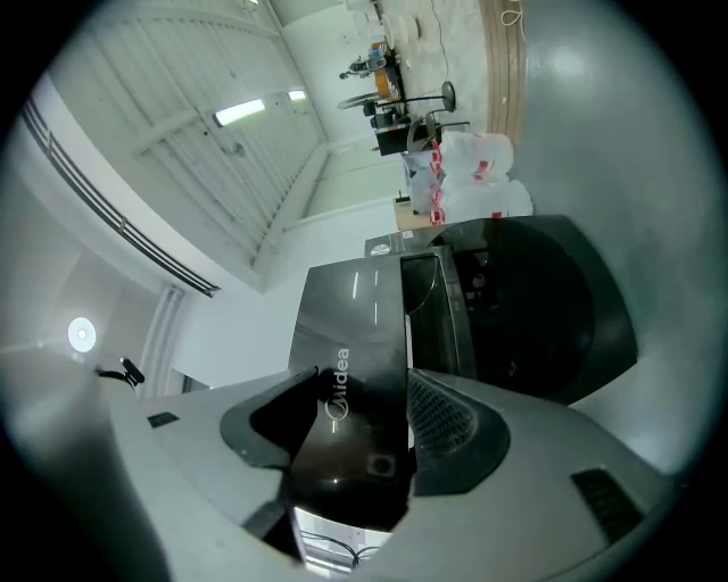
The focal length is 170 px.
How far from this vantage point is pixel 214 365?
5.395 ft

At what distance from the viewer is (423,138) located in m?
1.89

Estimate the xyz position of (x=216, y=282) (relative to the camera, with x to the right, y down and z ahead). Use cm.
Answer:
(-173.9, -5.1, 167.9)

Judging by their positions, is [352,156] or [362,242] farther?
[352,156]

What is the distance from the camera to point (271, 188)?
2.59 metres

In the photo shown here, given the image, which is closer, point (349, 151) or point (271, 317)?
point (271, 317)

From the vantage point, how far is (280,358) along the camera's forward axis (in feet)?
4.82

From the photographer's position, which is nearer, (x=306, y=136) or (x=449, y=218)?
(x=449, y=218)

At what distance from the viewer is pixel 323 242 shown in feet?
6.91

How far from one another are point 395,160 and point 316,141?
129.08 inches

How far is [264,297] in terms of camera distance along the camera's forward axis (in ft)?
6.33

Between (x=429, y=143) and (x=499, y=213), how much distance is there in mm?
1674

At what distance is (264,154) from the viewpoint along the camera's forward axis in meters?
2.37

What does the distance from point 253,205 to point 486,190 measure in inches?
111.22

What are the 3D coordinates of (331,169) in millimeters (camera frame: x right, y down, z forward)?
(-812, -2975, 3855)

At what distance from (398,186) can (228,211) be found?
8.460 feet

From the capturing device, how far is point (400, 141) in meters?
2.37
